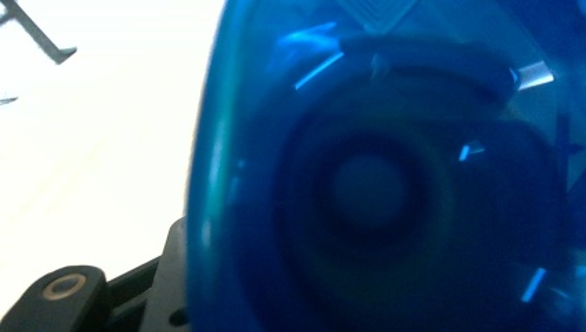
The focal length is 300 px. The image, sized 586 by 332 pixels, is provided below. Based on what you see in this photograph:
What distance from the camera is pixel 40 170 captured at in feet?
0.904

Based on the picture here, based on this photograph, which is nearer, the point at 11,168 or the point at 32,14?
the point at 11,168

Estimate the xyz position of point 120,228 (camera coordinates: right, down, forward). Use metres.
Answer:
(-0.145, 0.053, 0.252)

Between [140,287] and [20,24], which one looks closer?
[140,287]

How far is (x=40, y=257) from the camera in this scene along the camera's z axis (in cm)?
24.9

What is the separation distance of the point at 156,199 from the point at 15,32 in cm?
143.1

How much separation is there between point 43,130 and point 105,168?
0.275 feet

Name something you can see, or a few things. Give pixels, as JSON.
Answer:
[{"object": "blue bottle", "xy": [386, 172]}]

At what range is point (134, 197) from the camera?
260 millimetres

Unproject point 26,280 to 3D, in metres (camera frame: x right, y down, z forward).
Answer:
(-0.217, 0.093, 0.243)

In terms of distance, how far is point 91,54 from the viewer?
0.318 m

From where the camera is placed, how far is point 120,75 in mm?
305

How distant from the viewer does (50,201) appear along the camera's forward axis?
0.265m

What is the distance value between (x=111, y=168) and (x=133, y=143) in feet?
0.096

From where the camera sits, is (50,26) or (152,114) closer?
(152,114)

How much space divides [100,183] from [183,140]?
0.082m

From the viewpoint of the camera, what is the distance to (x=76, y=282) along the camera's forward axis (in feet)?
0.180

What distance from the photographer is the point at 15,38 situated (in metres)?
1.155
